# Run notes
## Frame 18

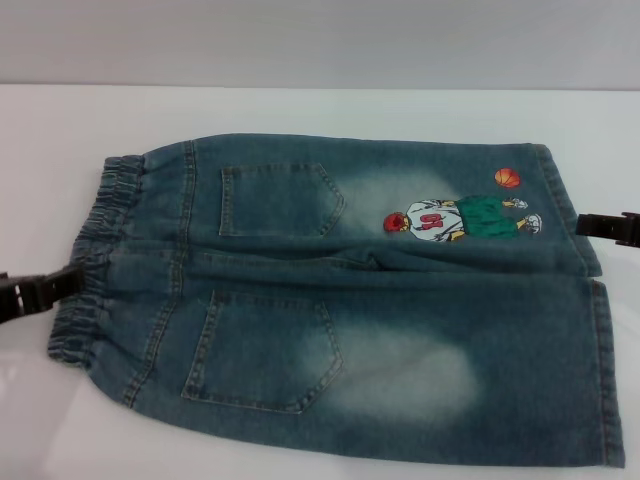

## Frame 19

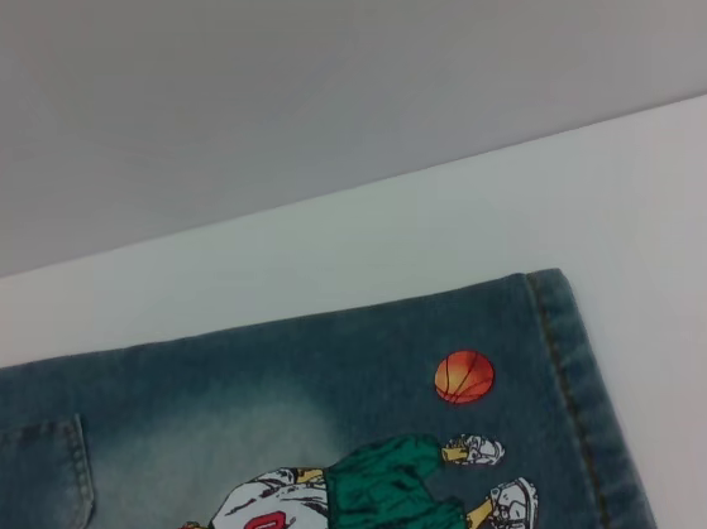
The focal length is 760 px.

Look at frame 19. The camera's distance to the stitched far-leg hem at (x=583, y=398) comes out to 292 mm.
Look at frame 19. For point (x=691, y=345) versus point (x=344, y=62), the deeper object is point (x=344, y=62).
